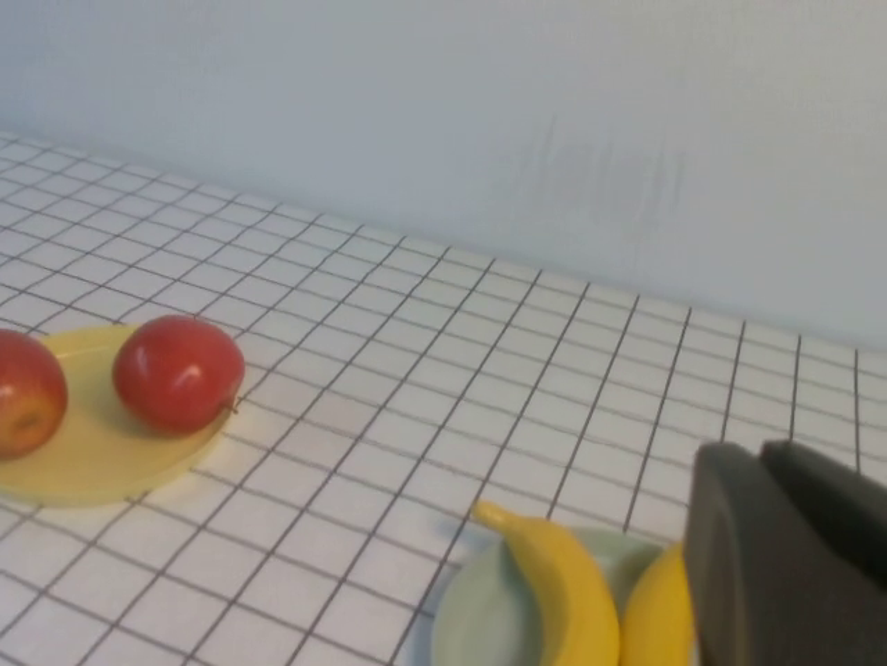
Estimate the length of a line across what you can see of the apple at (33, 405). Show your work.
True span ~ 6.9 cm
Endpoints: (33, 339), (33, 450)
Apparent span = 450 - 339 = 111 px
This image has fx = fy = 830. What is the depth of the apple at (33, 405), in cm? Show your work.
Distance = focal length * true span / apparent span = 830 * 6.9 / 111 = 51.6 cm
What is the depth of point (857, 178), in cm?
66.6
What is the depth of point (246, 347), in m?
0.658
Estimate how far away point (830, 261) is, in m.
0.712
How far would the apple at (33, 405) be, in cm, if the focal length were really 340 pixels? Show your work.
Distance = focal length * true span / apparent span = 340 * 6.9 / 111 = 21.1 cm
